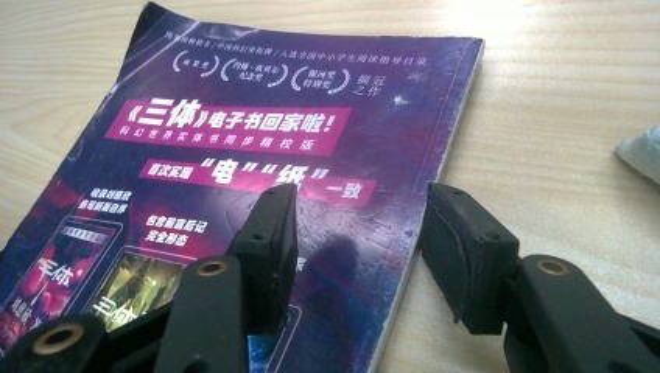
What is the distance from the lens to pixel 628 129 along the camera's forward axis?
10.9 cm

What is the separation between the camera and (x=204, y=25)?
7.85 inches

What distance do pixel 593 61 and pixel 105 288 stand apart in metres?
0.207

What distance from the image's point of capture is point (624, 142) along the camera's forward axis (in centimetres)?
10.4

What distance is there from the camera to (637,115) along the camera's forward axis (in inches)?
4.32

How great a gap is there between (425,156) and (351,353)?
0.070m

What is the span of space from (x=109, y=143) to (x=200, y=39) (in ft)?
0.253

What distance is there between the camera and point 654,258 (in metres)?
0.092

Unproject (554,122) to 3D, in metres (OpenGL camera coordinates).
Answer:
(0.079, 0.022, -0.117)

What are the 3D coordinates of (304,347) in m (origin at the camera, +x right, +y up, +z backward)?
(-0.008, -0.051, -0.106)

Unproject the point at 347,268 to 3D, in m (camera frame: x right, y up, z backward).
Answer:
(0.006, -0.027, -0.113)

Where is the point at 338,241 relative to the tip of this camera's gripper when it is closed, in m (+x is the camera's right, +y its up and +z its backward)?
(-0.006, -0.013, -0.006)

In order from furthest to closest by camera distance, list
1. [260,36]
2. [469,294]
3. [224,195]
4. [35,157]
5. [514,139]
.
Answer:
1. [35,157]
2. [260,36]
3. [224,195]
4. [514,139]
5. [469,294]

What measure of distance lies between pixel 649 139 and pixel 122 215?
195mm

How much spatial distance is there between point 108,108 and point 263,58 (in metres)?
0.099

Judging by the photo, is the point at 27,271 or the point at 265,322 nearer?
the point at 265,322

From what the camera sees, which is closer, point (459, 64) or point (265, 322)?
point (265, 322)

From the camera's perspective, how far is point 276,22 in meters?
0.198

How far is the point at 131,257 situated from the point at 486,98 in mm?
157

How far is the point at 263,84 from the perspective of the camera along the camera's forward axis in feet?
0.540

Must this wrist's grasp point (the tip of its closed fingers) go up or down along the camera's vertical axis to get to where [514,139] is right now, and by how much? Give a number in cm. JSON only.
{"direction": "up", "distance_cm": 2.3}

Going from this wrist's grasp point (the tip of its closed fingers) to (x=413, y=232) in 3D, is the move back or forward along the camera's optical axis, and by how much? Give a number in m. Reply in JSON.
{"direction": "back", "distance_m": 0.020}

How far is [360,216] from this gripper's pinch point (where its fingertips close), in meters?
0.009

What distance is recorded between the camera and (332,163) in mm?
133

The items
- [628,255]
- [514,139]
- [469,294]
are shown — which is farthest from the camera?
[514,139]

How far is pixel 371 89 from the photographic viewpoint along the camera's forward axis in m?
0.143

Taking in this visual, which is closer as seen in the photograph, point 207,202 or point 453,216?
point 453,216
